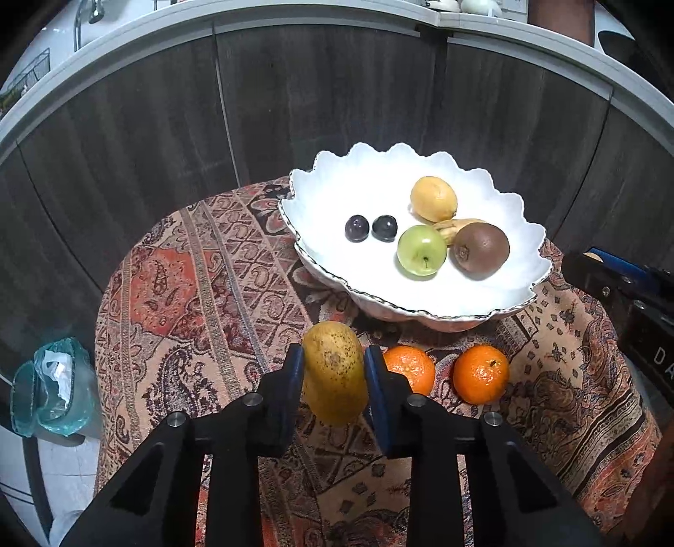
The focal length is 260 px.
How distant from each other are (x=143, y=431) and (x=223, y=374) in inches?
3.75

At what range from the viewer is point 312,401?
115mm

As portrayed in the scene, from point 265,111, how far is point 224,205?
19.0 cm

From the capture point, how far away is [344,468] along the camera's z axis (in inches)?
5.82

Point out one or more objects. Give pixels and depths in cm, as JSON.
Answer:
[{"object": "worktop", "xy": [202, 295], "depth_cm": 23.9}]

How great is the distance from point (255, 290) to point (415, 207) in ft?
0.680

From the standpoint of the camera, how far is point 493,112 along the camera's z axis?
1.087 ft

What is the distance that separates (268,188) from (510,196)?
34.1 centimetres

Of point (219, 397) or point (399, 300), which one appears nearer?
point (219, 397)

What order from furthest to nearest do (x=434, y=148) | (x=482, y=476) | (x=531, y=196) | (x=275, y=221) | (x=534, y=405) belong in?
(x=434, y=148) > (x=531, y=196) > (x=275, y=221) > (x=534, y=405) > (x=482, y=476)

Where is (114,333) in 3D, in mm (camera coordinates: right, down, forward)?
(-239, 52, 202)

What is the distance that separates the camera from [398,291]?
0.239 metres

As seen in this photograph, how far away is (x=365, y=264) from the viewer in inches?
10.27

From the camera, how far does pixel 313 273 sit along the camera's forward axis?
192 mm

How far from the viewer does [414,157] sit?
324mm

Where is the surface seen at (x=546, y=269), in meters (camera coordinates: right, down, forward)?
(0.196, -0.014, 0.179)

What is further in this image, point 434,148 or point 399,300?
point 434,148

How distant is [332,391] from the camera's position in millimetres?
104
